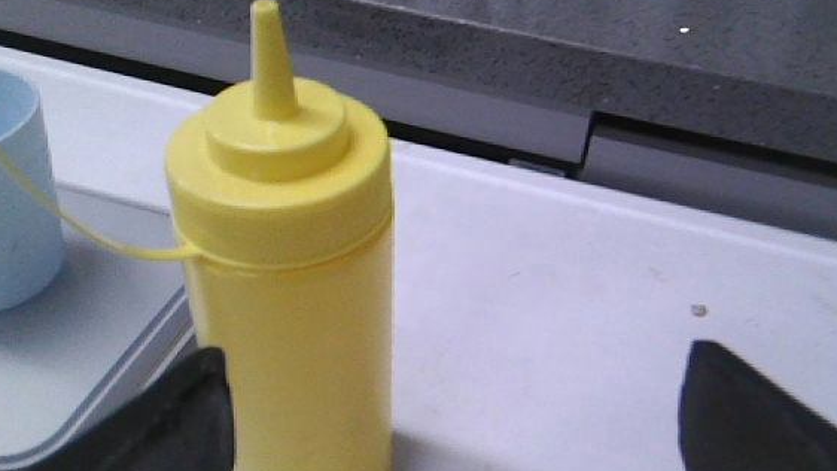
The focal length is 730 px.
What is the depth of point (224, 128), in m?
0.191
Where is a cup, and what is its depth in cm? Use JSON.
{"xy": [21, 231], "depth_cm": 29.1}
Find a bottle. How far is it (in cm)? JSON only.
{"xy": [276, 170], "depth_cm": 18.8}
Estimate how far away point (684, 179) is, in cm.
46.8
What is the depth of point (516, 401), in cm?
33.7
